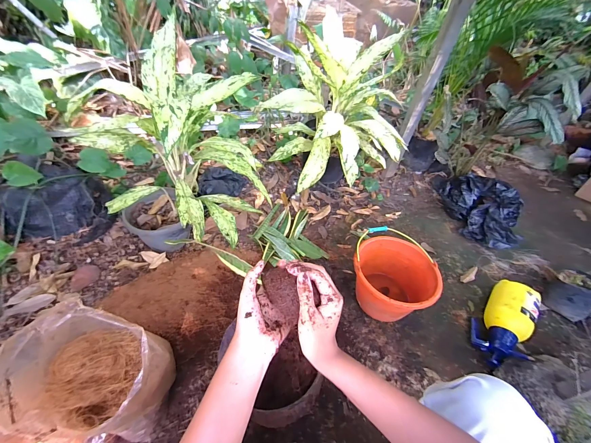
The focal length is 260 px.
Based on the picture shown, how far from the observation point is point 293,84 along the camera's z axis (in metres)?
1.777

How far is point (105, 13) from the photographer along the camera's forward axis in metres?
1.308

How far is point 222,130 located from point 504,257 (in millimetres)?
1460

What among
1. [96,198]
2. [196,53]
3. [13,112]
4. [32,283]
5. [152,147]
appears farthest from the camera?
[196,53]

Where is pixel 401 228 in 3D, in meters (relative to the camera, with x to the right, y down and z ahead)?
(0.495, 0.031, 1.235)

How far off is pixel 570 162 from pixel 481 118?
75.6 cm

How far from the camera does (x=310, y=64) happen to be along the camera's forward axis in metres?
0.850

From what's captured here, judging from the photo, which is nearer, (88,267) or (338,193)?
(88,267)

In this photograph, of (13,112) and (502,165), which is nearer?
(13,112)

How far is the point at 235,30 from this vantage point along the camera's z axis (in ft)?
4.812

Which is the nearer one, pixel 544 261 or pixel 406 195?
pixel 544 261

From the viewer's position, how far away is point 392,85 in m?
2.084

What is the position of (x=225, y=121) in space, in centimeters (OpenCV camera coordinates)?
(-36.7, -52.4, 138.6)

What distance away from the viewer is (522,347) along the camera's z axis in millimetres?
864

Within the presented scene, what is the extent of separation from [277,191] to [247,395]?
1.090 metres

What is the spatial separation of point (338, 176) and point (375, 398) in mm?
1150

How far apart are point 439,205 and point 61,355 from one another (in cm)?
152.3

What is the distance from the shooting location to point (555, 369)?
2.359 feet

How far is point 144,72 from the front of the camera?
2.387 feet

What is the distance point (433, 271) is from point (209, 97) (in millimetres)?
859

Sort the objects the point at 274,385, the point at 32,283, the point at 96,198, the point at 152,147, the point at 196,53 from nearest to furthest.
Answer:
the point at 274,385 < the point at 152,147 < the point at 32,283 < the point at 96,198 < the point at 196,53

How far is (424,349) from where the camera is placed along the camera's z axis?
850 millimetres

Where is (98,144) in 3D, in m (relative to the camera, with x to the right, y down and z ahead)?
(-0.449, -0.176, 0.603)
